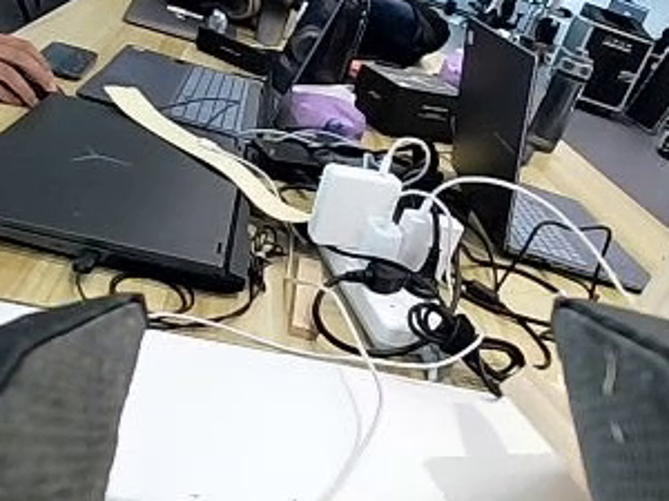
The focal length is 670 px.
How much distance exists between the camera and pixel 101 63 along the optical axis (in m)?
1.038

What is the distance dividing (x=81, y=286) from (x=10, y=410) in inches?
19.52

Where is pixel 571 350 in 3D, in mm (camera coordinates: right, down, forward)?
(33, 14, 91)

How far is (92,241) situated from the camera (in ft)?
1.848

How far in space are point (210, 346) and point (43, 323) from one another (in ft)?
1.417

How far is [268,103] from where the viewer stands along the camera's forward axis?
1.075m

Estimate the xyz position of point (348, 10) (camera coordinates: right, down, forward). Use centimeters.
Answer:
(2.4, -38.2, 110.5)

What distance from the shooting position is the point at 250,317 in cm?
56.0

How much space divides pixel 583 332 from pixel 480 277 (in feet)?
2.218

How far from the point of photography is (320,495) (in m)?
0.401

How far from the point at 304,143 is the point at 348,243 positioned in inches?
12.43

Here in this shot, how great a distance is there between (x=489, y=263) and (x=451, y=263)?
17.6cm

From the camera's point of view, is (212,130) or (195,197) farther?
(212,130)

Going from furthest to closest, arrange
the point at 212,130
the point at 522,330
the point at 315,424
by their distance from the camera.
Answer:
the point at 212,130, the point at 522,330, the point at 315,424

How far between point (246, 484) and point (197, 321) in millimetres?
168

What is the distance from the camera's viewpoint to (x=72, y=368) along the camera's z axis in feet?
0.256

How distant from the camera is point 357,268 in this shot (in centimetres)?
63.4

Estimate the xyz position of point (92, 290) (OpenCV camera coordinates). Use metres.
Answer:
(-0.188, 0.032, 0.530)

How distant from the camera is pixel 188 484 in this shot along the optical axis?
381 millimetres

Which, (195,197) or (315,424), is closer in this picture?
(315,424)

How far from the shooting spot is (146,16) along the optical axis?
1.400 meters

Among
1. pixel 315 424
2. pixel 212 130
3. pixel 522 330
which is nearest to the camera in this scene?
pixel 315 424
